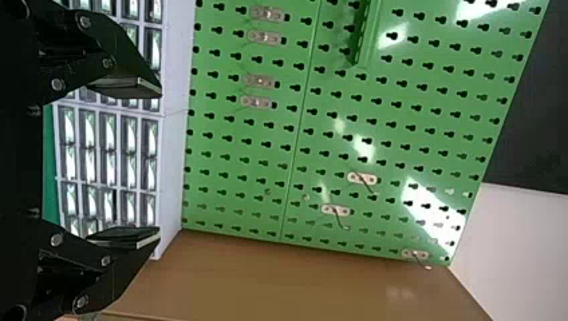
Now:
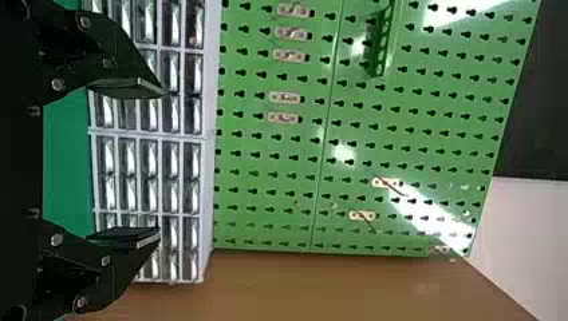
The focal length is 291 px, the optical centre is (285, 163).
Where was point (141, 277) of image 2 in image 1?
hidden
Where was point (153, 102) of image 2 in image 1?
hidden
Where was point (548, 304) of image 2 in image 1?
out of view
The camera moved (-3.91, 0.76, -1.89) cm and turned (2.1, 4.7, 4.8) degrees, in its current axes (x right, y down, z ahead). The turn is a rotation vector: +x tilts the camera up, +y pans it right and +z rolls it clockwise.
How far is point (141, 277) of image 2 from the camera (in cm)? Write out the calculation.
In image 1: hidden, so can't triangulate
Estimated depth ≈ 70.3 cm
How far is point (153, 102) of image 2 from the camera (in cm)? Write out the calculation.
In image 1: hidden, so can't triangulate
Estimated depth ≈ 60.7 cm
